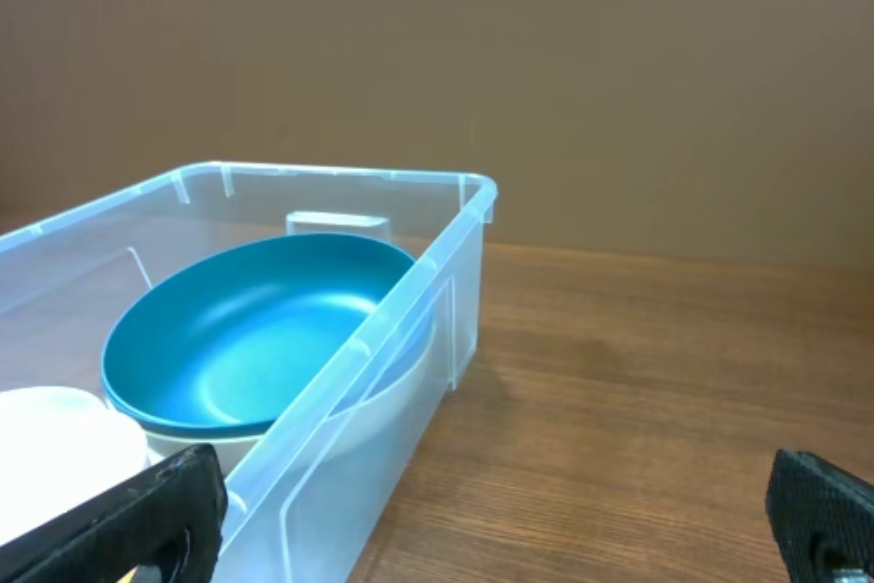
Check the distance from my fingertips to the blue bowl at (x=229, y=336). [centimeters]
38.0 cm

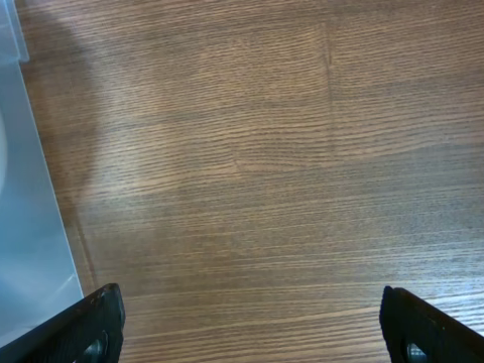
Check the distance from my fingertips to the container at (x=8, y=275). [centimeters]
27.5 cm

